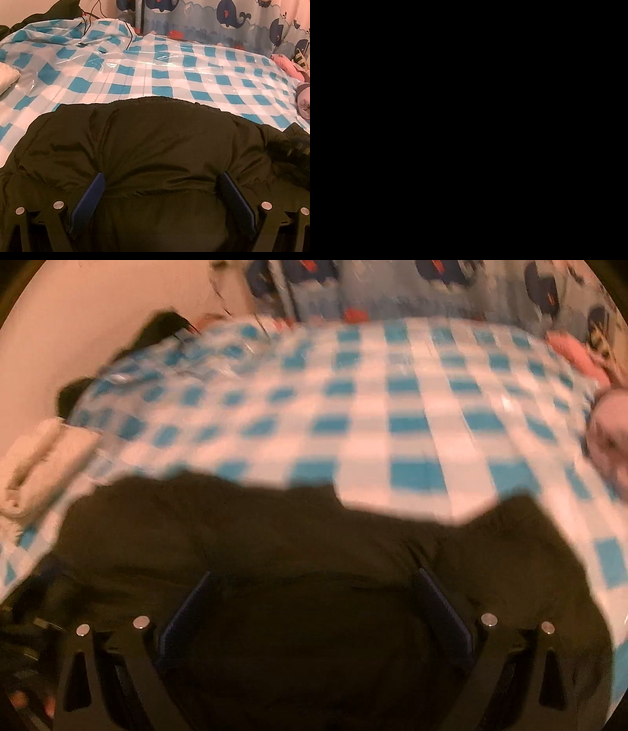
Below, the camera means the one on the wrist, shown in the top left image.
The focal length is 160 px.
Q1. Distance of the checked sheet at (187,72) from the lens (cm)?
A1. Looks like 52.5 cm.

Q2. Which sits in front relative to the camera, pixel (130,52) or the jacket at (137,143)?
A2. That's the jacket at (137,143).

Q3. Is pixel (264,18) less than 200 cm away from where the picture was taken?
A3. Yes

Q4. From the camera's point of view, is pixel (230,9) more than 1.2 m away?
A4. No

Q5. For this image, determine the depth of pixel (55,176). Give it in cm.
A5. About 11.1 cm.

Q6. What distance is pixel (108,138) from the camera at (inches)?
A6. Looks like 5.2 in.

